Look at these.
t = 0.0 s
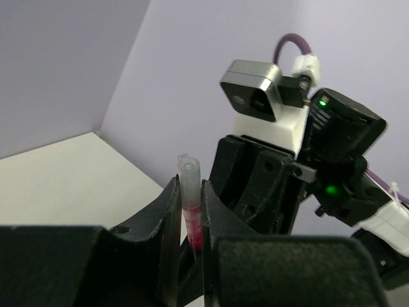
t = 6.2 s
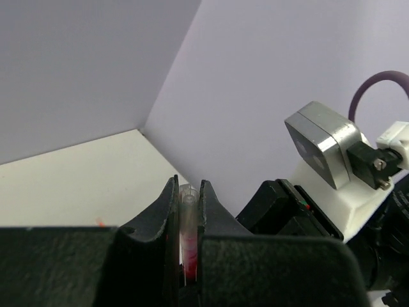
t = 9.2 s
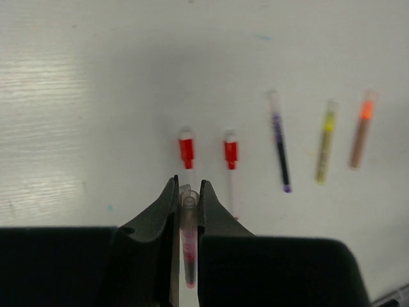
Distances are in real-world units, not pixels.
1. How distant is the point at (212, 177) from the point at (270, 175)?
3.3 inches
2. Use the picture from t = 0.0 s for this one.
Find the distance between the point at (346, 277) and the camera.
1.2 inches
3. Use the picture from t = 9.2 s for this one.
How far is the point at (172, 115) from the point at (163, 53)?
2.3 inches
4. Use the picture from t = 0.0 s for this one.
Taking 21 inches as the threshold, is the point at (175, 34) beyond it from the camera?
yes
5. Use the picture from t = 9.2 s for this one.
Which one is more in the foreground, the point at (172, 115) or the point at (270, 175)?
the point at (172, 115)
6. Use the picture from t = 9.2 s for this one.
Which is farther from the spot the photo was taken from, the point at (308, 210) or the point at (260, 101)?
the point at (308, 210)
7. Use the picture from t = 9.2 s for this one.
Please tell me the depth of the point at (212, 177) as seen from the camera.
11.8 inches
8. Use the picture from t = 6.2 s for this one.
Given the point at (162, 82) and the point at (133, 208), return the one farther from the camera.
the point at (162, 82)
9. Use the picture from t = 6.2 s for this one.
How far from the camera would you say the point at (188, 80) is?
32.1 inches
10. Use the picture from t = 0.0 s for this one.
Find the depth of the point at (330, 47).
24.0 inches
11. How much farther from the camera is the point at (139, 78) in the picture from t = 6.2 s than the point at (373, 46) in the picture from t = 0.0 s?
7.2 inches
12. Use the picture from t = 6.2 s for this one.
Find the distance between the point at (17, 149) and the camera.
24.1 inches
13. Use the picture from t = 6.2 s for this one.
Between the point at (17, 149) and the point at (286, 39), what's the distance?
28.4 inches
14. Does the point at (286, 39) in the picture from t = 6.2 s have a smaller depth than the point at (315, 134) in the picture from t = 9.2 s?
no
